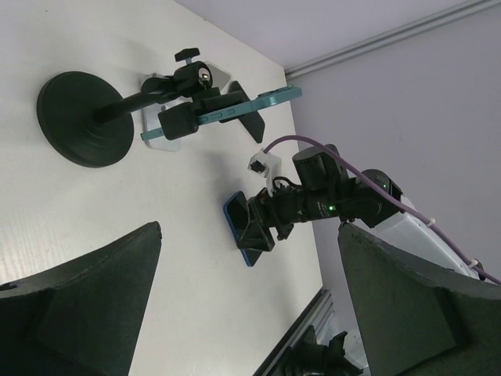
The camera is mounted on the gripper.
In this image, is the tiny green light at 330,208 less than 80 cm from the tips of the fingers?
yes
